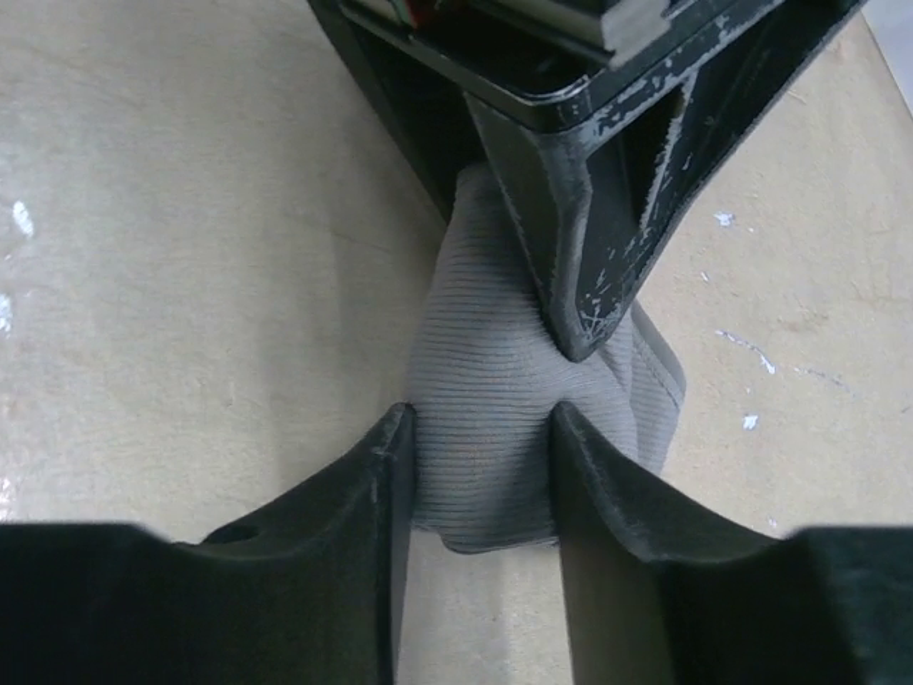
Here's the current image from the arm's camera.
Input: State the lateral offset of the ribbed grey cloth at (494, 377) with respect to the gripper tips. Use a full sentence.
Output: With respect to the gripper tips, the lateral displacement of the ribbed grey cloth is 0.1 in to the right.
